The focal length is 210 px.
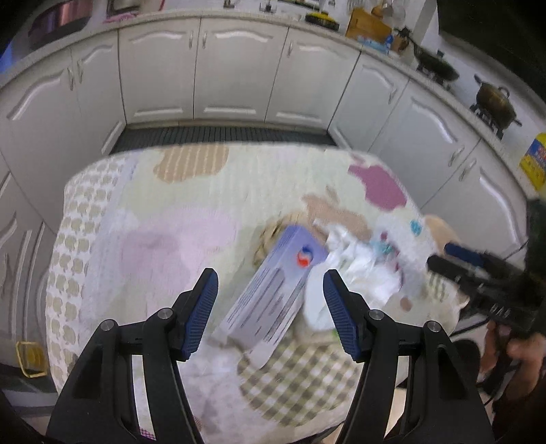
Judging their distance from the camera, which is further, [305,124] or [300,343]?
[305,124]

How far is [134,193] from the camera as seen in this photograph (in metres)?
0.225

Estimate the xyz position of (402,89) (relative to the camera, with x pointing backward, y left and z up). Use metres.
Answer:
(-0.681, -0.610, 0.619)

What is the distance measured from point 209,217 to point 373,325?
0.202 meters

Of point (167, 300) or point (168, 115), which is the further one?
point (168, 115)

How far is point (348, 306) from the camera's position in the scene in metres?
0.082

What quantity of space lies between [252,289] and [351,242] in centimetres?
12.7

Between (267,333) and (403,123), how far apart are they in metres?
0.999

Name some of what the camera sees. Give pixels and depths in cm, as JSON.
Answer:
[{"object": "flat lavender box", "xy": [273, 290], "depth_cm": 16.0}, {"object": "crumpled white paper", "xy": [355, 270], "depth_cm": 18.2}]

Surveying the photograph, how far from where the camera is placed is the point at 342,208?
0.940ft

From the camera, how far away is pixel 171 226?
0.703 ft

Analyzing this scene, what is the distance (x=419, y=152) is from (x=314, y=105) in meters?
0.777

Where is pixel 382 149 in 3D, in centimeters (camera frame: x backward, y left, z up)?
(-89.4, -56.0, 36.7)

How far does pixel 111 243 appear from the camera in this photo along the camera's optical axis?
0.184 m

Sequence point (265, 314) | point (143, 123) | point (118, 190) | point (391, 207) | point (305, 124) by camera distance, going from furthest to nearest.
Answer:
point (305, 124)
point (143, 123)
point (391, 207)
point (118, 190)
point (265, 314)

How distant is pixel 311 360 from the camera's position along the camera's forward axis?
0.164m

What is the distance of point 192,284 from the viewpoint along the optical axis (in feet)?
0.609

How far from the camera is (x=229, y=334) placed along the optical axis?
14.2 centimetres
